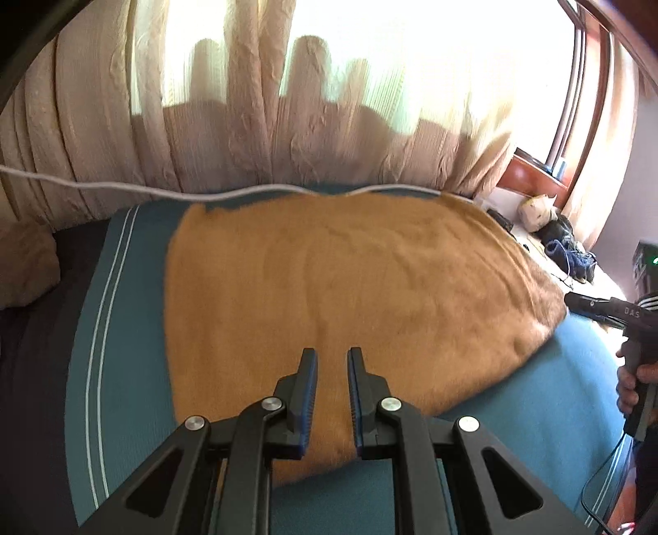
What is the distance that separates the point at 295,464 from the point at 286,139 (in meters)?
0.400

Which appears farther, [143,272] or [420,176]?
[420,176]

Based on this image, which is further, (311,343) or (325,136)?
(325,136)

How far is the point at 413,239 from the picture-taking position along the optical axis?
0.294 meters

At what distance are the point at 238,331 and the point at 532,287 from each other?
1.166 ft

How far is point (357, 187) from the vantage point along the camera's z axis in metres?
0.434

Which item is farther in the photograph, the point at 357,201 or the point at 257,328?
the point at 357,201

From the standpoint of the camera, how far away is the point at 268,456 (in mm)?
61

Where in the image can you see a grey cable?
(122, 185)

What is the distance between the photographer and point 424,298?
22.7 cm

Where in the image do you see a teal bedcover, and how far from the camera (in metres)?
[123, 329], 0.170 metres

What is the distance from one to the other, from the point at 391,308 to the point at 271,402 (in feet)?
0.513

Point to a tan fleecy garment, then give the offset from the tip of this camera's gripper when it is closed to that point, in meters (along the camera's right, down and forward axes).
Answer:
(337, 296), offset (0.006, -0.024, 0.082)

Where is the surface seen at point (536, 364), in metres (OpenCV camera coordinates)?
(0.227, 0.089, 0.203)

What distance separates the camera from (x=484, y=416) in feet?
0.533

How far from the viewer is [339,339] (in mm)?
186

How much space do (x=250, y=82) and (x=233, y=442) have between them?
0.353m

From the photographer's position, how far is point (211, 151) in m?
0.309

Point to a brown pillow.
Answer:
(24, 268)

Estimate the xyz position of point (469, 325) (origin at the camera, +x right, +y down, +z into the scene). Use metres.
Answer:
(0.134, 0.039, 0.218)

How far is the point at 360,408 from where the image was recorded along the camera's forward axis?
2.99 inches
